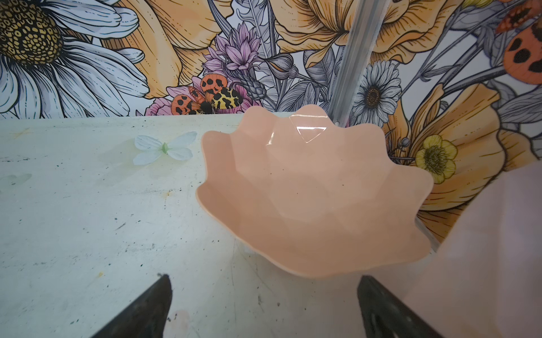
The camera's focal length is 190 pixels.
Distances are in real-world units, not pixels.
How much distance lies between the spot at (x=83, y=123) and the spot at (x=128, y=300), point to point? Reply in plain English.
355 mm
What's the camera depth reading for the spot at (x=128, y=300)? Reply in plain English.
Roughly 168 mm.
Give me the direct distance from the spot at (x=237, y=166) to the spot at (x=82, y=194). Reply in plain English.
Straight line: 202 mm.
How far is the spot at (x=138, y=173) from me, looking through this camera? Reply in plain English.
277 mm from the camera.
Tell me the distance from the viewpoint to the spot at (x=82, y=194). Reply in plain English.
246 mm or so.
I want the one farther from the camera, the spot at (x=237, y=166) or the spot at (x=63, y=38). Reply in plain English.
the spot at (x=63, y=38)
Estimate the camera's range to the spot at (x=83, y=123). Reply in plain English.
About 360 mm from the camera.
Give me the range from the camera to the spot at (x=61, y=171). Reply in plain English.
The camera is 272 mm from the spot at (x=61, y=171).
